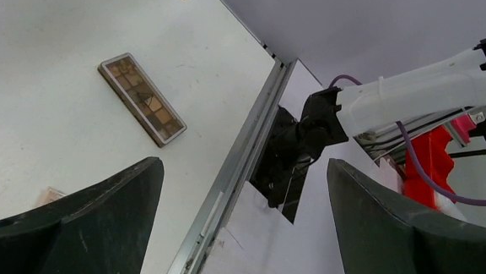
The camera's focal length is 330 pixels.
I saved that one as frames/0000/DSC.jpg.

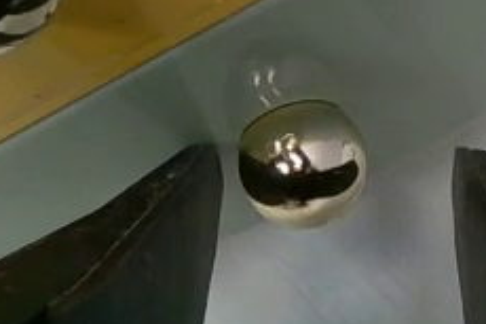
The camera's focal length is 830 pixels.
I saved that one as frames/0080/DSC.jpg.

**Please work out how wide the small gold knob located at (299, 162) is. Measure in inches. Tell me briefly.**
I'd put it at 0.8 inches.

